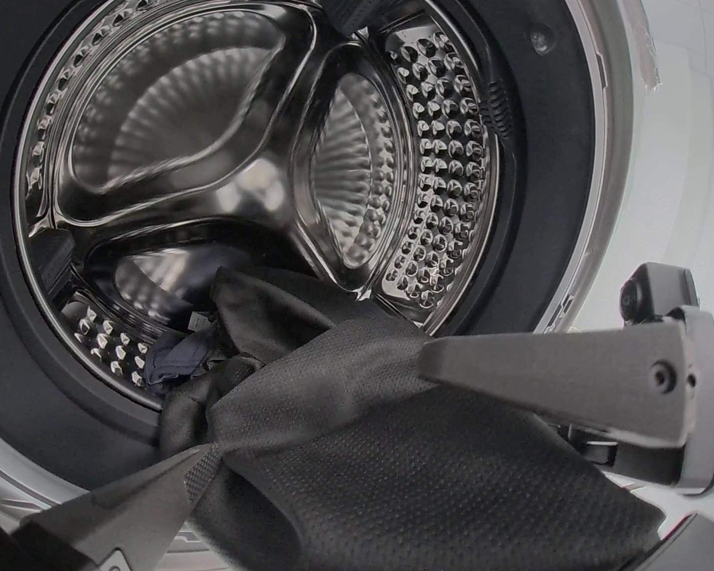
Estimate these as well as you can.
Is the perforated steel drum at (255, 133) less than 6 inches from the camera?
No.
Tell me how far into the scene the point at (569, 279) sits, measured from the camera. Reply in plain English.
The camera is 5.9 inches from the point at (569, 279).
Range to the point at (138, 138)? Reply in plain English.
About 8.0 inches.
For this image, determine the depth of the point at (135, 207). Reply in plain English.
It's about 8.8 inches away.
what is distance of the point at (187, 317) to the camera
Reply in plain English.
About 12.6 inches.
